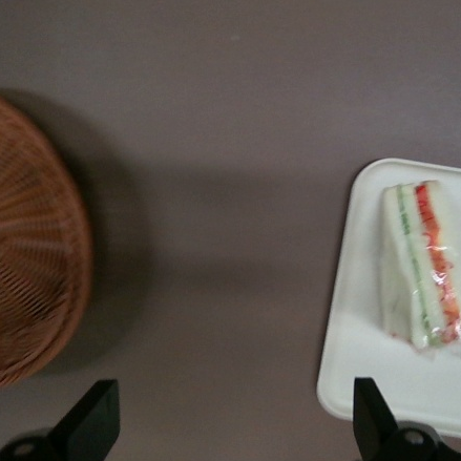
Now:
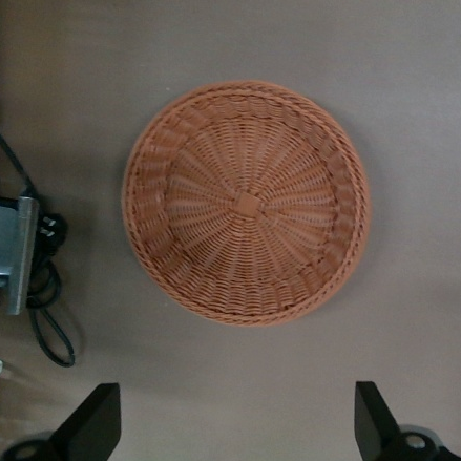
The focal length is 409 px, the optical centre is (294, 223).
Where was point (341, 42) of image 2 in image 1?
[62, 17]
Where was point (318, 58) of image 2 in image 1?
[35, 39]
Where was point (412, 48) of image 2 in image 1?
[152, 24]
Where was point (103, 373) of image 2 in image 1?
out of view
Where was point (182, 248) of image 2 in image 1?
out of view
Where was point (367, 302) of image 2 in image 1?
[141, 354]
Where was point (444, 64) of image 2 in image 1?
[197, 43]
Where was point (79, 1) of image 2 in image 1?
out of view
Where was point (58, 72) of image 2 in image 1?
out of view
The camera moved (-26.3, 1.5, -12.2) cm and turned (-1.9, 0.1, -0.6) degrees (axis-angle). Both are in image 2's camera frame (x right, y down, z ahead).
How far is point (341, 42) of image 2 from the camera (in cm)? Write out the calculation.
Match in image 1: (62, 17)
Lens distortion: small
Corrected for the turn = (62, 17) rotated by (1.9, -0.1, 0.6) degrees = (59, -3)
Disparity in x = 59 − 341 = -282 px
Pixels from centre = 59 − 294 = -235 px
Depth = (focal length × move right − pixels from centre × move ahead) ÷ disparity = (409 × (-26.3) − (-235) × (-12.2)) ÷ (-282) = (-10756.7 − 2867) ÷ (-282) = -13623.7 ÷ (-282) = 48.3 cm
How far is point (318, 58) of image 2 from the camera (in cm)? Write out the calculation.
Match in image 1: (35, 39)
Lens distortion: small
Corrected for the turn = (35, 39) rotated by (1.9, -0.1, 0.6) degrees = (32, 19)
Disparity in x = 32 − 318 = -286 px
Pixels from centre = 32 − 294 = -262 px
Depth = (focal length × move right − pixels from centre × move ahead) ÷ disparity = (409 × (-26.3) − (-262) × (-12.2)) ÷ (-286) = (-10756.7 − 3196.4) ÷ (-286) = -13953.1 ÷ (-286) = 48.8 cm
